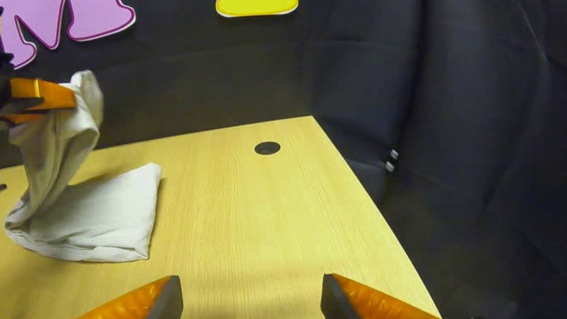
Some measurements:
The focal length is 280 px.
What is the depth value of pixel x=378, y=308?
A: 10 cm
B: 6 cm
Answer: A
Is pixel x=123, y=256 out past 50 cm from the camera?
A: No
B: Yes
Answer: A
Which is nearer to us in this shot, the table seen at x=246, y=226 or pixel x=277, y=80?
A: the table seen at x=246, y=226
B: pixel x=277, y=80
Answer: A
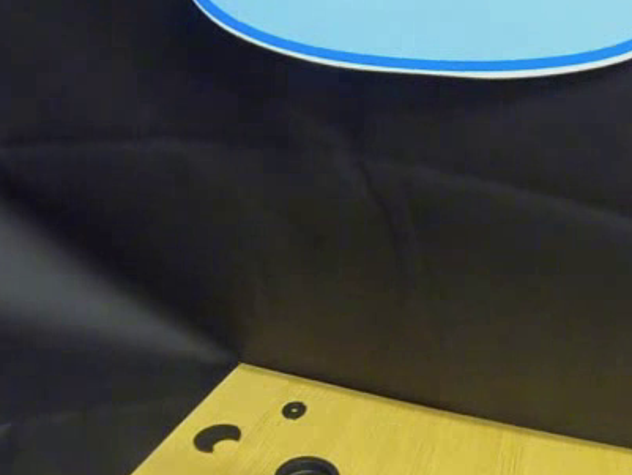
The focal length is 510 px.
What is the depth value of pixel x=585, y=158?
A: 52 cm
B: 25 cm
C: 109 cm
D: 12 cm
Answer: B
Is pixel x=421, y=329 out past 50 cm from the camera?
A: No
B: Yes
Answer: A
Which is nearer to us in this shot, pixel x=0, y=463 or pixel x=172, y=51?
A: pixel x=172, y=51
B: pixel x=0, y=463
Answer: A
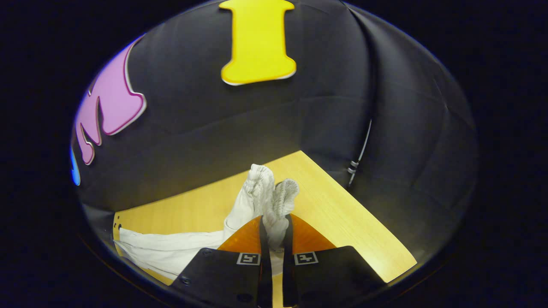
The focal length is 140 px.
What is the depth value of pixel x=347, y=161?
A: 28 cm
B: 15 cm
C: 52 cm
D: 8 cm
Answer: C
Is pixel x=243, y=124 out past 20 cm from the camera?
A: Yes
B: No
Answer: A
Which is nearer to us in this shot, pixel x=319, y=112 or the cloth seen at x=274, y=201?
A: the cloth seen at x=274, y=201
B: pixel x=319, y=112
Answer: A
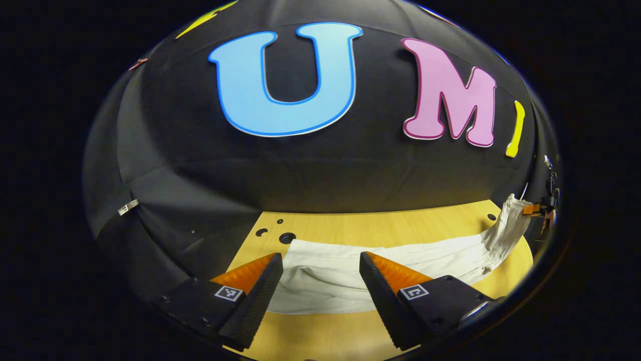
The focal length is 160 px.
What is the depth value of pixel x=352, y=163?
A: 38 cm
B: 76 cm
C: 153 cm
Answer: A
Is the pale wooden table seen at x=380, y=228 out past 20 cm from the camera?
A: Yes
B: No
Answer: A
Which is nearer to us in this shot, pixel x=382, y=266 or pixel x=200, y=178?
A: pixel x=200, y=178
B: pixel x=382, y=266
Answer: B
